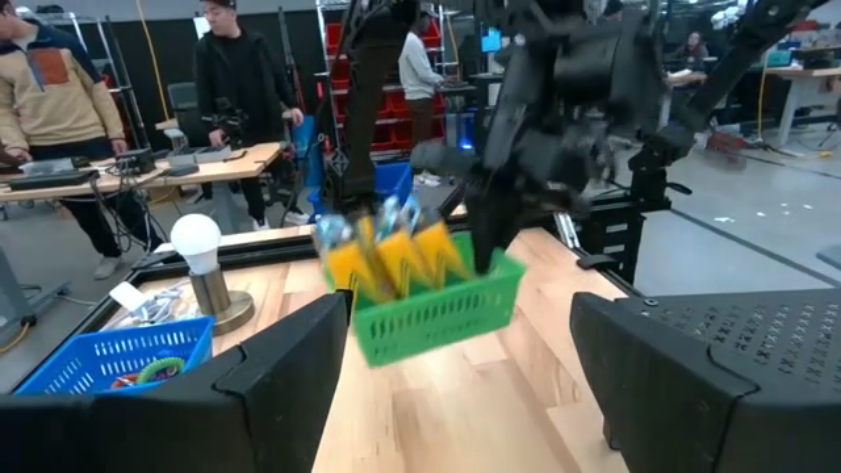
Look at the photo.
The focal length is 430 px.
Prompt: Pushing the light bulb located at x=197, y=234 from its right side in the image, would it travel toward the edge or the middle of the photo?
A. the edge
B. the middle
Response: A

Prompt: If the arm reached for the image centre instead of the light bulb, which way would it be off from the light bulb, right or left?
A. right
B. left
Response: A

